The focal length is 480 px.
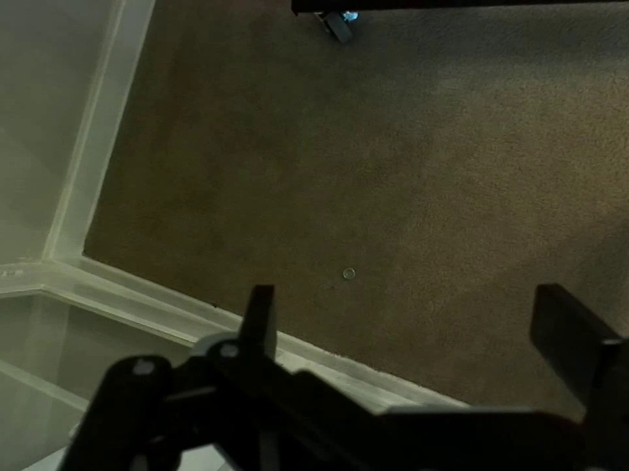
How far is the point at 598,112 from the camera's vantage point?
0.78m

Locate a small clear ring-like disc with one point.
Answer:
(349,273)

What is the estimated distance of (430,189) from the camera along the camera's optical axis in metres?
0.86

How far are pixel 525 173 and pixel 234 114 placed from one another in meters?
0.55

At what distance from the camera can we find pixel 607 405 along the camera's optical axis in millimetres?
88

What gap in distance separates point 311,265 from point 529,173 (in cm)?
41.7

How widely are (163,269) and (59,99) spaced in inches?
14.78

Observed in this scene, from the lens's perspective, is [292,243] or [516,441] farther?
[292,243]

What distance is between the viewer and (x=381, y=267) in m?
0.88

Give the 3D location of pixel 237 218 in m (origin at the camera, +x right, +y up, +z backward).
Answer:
(-0.154, 0.033, -0.961)

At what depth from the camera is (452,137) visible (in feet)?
2.77

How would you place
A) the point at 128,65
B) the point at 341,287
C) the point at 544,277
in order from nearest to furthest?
1. the point at 544,277
2. the point at 341,287
3. the point at 128,65

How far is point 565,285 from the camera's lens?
79.3 cm

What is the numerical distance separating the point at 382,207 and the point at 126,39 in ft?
2.04

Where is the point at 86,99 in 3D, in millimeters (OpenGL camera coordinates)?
(-450, 270, -954)

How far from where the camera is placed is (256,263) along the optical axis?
3.123ft

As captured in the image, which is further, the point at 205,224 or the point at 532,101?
the point at 205,224

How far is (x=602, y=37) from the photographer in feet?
2.55
